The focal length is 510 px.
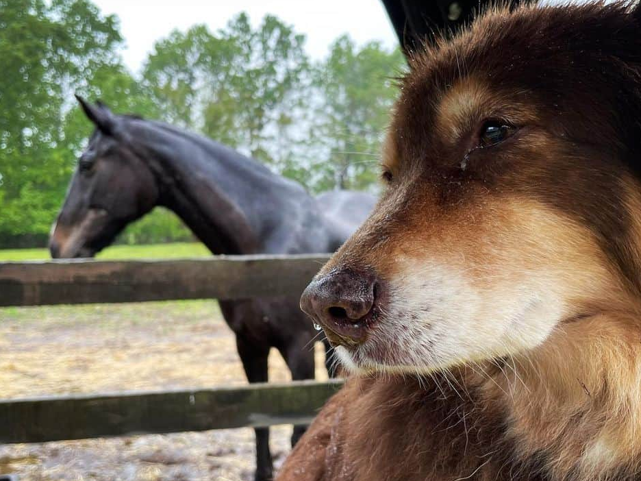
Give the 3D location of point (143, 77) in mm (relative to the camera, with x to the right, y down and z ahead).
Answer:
(-4629, -4270, 13386)

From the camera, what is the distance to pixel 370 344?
99 cm

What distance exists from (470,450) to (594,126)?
2.31 ft

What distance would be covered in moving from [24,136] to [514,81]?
4725mm

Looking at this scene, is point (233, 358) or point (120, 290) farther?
point (233, 358)

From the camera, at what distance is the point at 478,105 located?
107 cm

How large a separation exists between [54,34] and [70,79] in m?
0.44

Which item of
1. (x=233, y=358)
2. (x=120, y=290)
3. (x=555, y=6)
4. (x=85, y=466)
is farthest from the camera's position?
(x=233, y=358)

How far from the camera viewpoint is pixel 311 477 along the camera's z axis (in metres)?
1.47

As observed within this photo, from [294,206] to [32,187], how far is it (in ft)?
9.57

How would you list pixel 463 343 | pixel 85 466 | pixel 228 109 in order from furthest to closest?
pixel 228 109 > pixel 85 466 > pixel 463 343

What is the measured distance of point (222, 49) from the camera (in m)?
15.4

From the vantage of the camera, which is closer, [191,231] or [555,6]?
[555,6]

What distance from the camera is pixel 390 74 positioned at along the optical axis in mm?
1609

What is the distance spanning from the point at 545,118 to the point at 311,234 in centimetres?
294

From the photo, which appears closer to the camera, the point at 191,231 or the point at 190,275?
the point at 190,275

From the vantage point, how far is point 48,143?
4.97 metres

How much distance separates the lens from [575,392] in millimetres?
1036

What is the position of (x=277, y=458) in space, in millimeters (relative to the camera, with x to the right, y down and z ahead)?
(-331, 1685, 3975)

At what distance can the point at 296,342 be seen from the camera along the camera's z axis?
344 cm

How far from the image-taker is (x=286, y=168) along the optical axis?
32.5 ft

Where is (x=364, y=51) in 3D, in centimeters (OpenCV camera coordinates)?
(116, -496, 1353)

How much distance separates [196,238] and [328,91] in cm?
832
